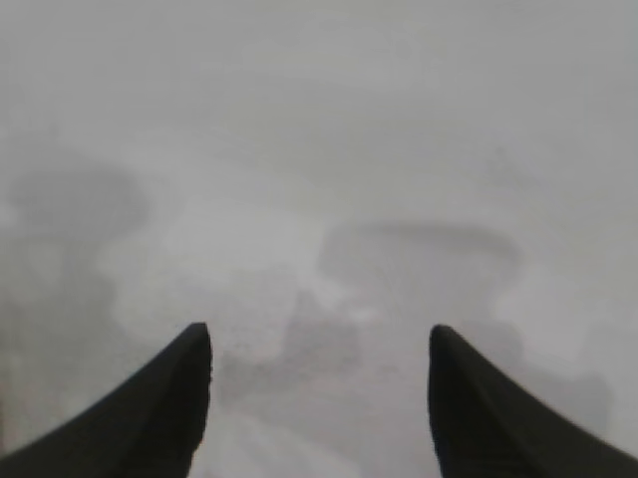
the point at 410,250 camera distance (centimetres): 24.9
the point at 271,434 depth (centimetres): 25.0
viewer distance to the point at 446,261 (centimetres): 24.5
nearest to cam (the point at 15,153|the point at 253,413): point at 253,413
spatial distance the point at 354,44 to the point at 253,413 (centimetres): 19.6
